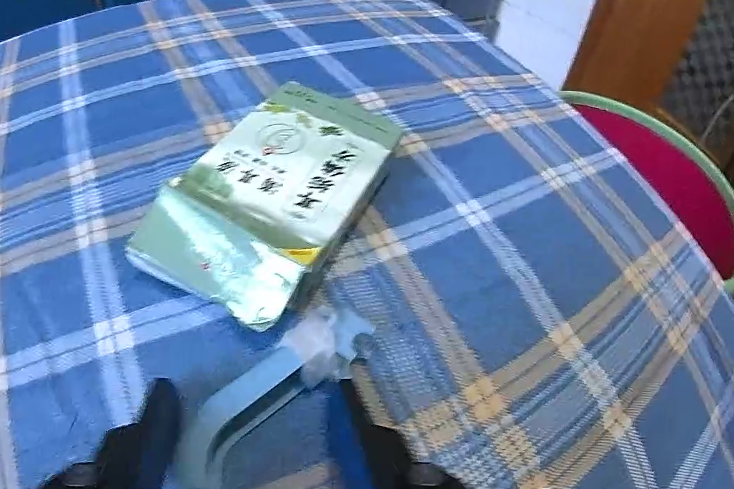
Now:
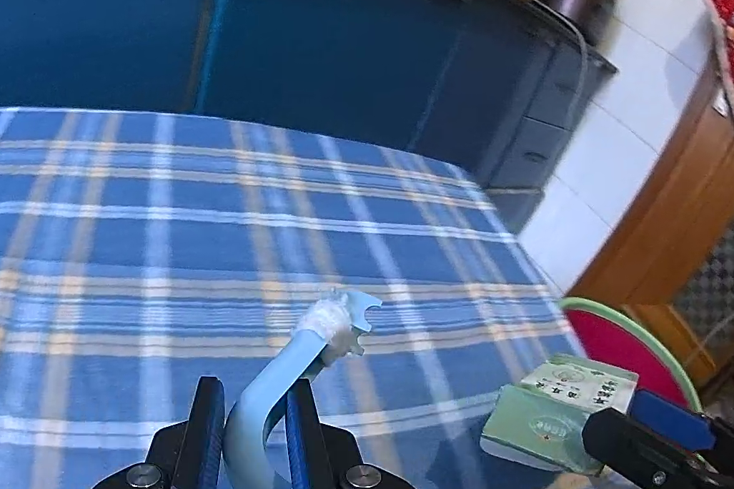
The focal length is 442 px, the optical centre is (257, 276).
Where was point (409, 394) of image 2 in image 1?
[418, 202]
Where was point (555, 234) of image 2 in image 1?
[523, 52]
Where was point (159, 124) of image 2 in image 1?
[60, 31]
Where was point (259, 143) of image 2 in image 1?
[172, 11]
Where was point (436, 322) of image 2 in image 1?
[422, 121]
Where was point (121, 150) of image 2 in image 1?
[24, 66]
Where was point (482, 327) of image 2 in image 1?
[478, 119]
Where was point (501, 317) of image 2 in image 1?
[496, 106]
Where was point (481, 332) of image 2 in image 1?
[478, 124]
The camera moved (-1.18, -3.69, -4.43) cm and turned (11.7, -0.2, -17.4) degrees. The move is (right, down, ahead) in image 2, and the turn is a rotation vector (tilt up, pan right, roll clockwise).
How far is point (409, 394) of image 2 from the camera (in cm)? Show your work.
In image 1: (418, 202)
Lens distortion: too large to triangulate
Depth ≈ 22.0 cm
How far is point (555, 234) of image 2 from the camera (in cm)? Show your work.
In image 1: (523, 52)
Lens distortion: too large to triangulate
Depth ≈ 126.2 cm
